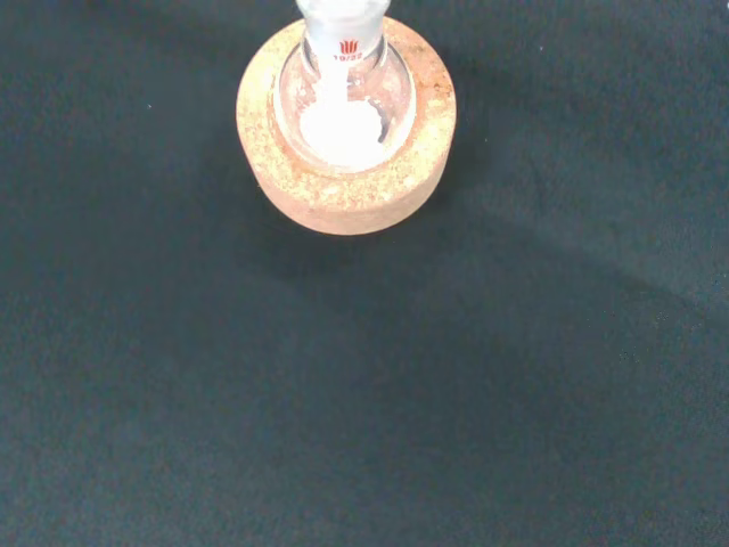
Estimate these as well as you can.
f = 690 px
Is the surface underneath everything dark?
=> Yes, the surface is very dark.
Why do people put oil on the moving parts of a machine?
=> Oil reduces friction, so the parts move smoothly and wear out more slowly.
Depth difference? pixel (137, 90) vs. the small round-bottom flask near (343, 96).
=> About 5.5 cm
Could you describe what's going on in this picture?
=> A small clear glass flask sits in a round, cork-like ring on a dark surface. There is something bright white inside the flask, and red markings are printed on its neck. The rest of the surface is mostly empty.
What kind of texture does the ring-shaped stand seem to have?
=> Speckled and grainy, like cork
Give me the range from the camera to pixel (234, 66).
=> About 28.2 cm
